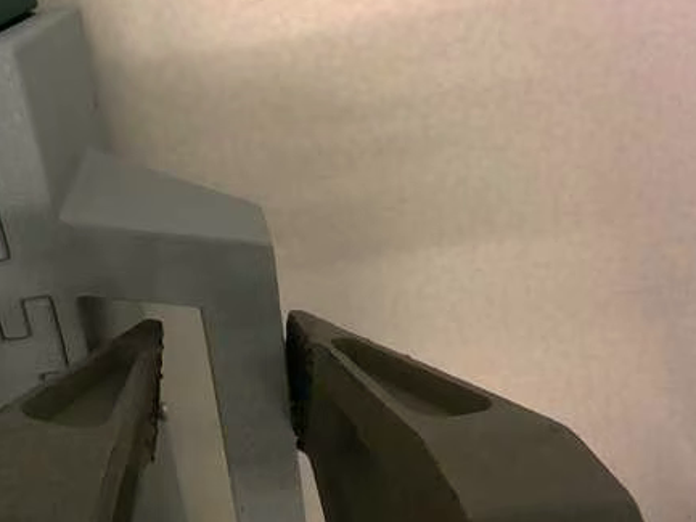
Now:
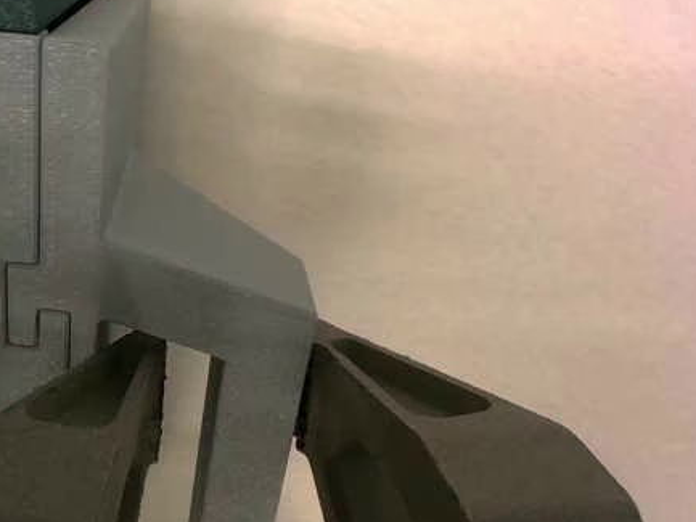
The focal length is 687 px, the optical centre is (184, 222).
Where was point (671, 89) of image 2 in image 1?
out of view
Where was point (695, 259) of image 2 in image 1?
[296, 77]
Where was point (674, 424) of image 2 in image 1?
[387, 253]
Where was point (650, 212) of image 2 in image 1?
[221, 47]
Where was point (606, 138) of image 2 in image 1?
out of view
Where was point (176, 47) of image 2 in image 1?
out of view
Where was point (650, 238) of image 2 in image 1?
[238, 73]
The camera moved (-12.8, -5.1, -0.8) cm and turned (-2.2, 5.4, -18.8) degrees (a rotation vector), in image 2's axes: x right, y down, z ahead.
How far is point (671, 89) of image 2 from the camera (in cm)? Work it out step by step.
In image 1: out of view, so can't triangulate
Depth by eye ≈ 18.5 cm
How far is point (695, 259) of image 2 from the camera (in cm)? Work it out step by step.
In image 1: (296, 77)
Lens distortion: small
Without the rotation = (296, 77) rotated by (2.2, -5.4, 18.8) degrees = (277, 85)
Shift in x = 277 - 695 = -418 px
Pixels from centre = 277 - 184 = 93 px
Depth = (focal length · move right - pixels from centre · move ahead) / shift = (687 · (-12.8) - 93 · (-0.8)) / (-418) = (-8793.6 - (-74.4)) / (-418) = -8719.2 / (-418) = 20.9 cm
